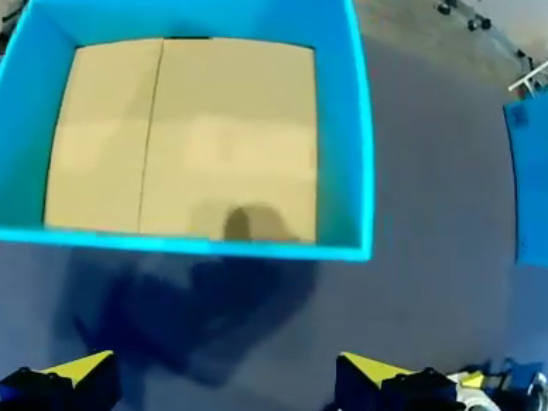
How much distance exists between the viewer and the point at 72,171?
32.5 cm

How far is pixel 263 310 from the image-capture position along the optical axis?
345 millimetres

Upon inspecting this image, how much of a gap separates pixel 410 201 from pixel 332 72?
0.656ft

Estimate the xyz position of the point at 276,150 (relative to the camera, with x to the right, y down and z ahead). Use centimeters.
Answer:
(0.4, -6.7, 36.3)

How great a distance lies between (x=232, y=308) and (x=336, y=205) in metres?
0.172

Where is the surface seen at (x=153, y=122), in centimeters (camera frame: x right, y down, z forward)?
(-14.8, -10.9, 34.6)

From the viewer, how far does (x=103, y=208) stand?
0.326m

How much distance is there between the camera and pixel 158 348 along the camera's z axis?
321 mm

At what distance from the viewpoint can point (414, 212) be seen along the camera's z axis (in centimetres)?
38.8

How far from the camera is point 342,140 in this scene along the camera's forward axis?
0.285 meters

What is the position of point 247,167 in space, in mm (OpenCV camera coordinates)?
(-31, -46, 356)

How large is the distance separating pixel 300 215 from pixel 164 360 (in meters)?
0.249

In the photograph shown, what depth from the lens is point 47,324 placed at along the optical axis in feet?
0.982

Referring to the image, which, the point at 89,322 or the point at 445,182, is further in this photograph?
the point at 445,182

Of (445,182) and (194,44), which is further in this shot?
(445,182)

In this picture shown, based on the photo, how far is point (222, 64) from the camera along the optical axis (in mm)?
366

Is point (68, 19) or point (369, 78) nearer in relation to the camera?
point (68, 19)

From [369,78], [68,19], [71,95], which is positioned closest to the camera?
[68,19]

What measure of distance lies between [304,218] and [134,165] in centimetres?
21.6

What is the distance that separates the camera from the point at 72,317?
30.7 centimetres

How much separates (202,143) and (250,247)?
0.618 feet

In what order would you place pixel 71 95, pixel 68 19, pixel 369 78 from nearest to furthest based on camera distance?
1. pixel 68 19
2. pixel 71 95
3. pixel 369 78

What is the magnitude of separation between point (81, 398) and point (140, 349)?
1.017 ft
